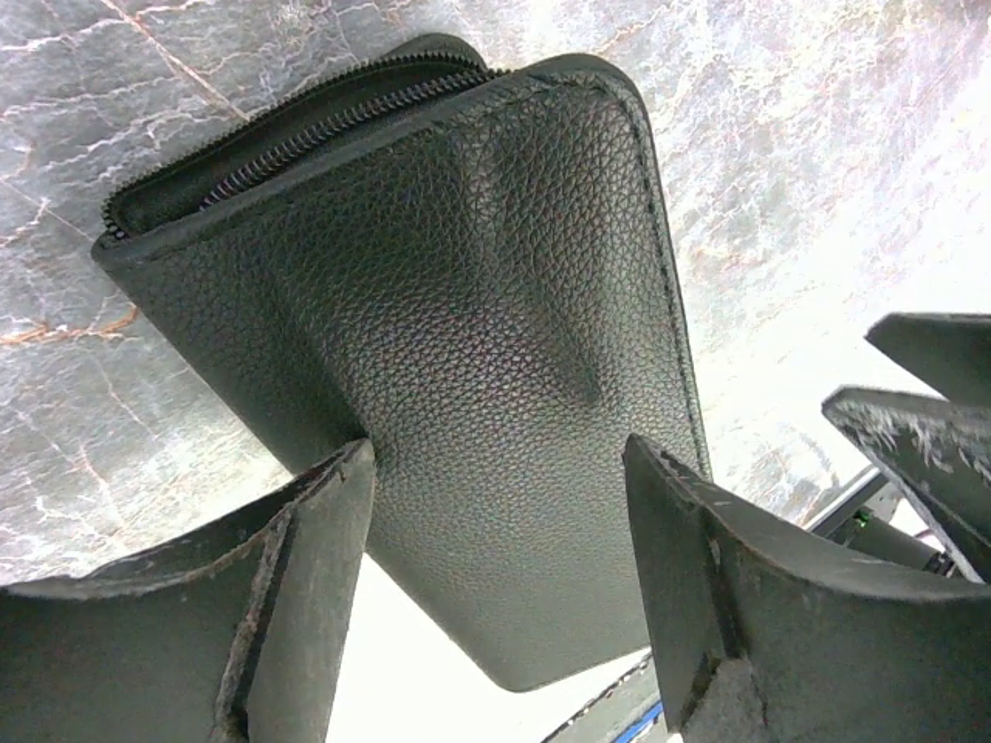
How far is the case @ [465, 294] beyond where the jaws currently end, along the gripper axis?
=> 0.6 in
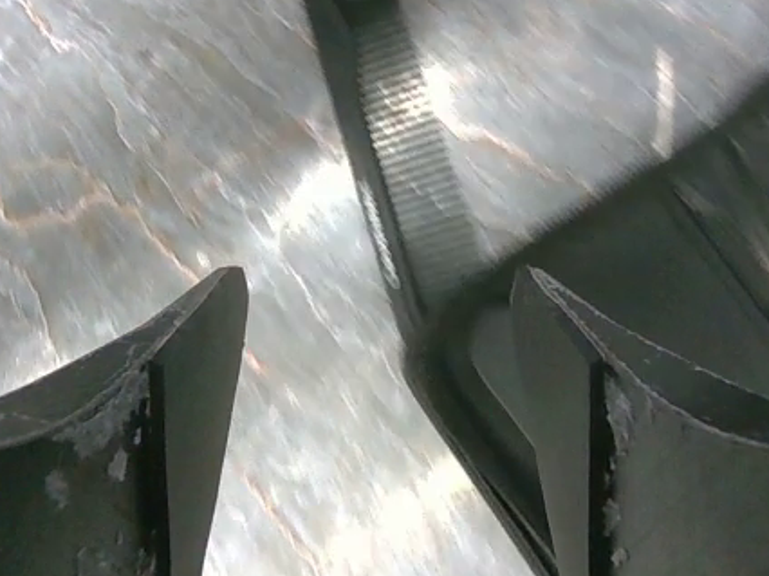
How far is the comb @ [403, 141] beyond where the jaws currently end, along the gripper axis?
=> 2.5 in
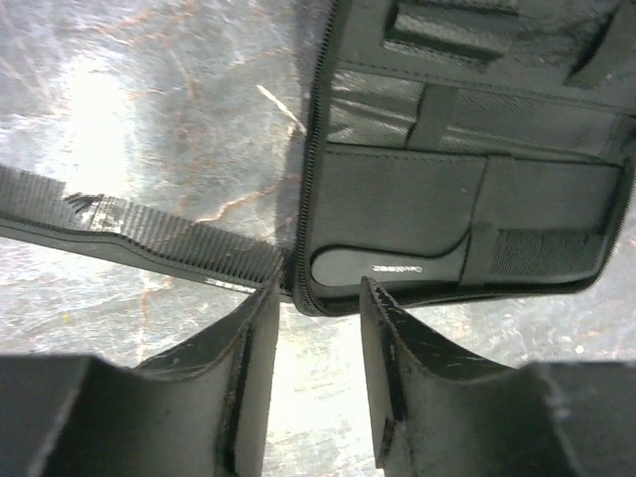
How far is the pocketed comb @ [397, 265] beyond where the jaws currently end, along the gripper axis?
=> 1.8 in
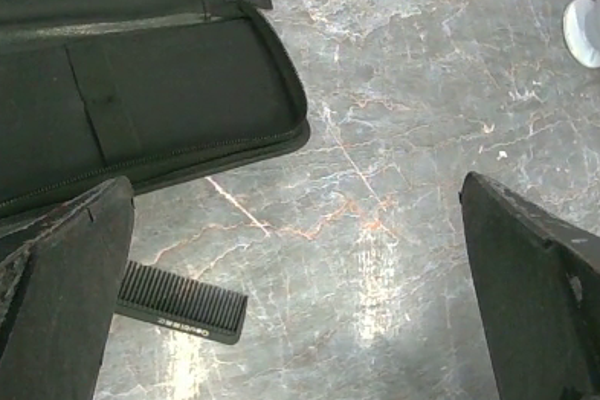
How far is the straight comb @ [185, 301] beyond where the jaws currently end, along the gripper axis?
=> 2.1 in
